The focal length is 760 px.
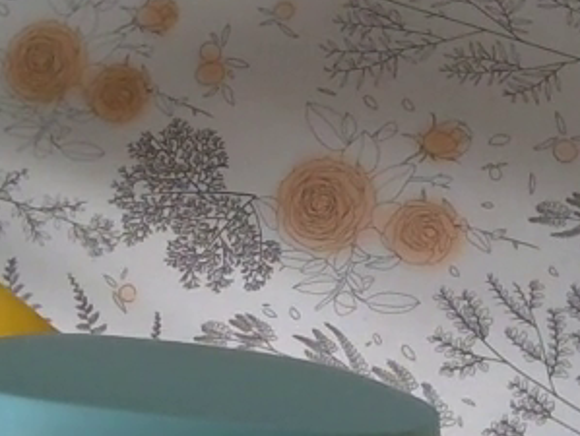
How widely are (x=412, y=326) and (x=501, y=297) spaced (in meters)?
0.036

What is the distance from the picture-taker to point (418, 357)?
298mm

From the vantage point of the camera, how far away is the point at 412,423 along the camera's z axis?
7.9 cm

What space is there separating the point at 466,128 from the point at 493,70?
0.089 ft

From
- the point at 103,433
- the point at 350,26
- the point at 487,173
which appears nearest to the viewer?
the point at 103,433

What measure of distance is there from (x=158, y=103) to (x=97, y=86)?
1.20 inches

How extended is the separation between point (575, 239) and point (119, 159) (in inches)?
7.59

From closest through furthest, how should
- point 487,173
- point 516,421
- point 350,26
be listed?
1. point 516,421
2. point 487,173
3. point 350,26

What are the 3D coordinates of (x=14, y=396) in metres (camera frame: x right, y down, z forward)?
(-0.025, 0.016, 0.067)

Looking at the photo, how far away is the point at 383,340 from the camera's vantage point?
302mm

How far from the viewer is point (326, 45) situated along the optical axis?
0.329m

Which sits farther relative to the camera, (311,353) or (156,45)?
(156,45)

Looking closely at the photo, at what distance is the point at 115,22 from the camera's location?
1.138ft

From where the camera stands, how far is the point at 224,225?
0.320 m

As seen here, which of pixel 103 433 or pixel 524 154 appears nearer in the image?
pixel 103 433

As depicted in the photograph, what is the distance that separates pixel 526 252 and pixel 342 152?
0.277ft

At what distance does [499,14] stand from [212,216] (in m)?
0.147

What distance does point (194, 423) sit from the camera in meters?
0.067

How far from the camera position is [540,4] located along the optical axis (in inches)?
12.59

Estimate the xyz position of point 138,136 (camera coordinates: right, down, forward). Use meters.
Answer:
(-0.067, -0.036, 0.334)

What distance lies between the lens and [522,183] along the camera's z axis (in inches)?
12.05

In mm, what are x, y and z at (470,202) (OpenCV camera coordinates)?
(72, -6, 307)

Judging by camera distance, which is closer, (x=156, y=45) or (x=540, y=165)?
(x=540, y=165)
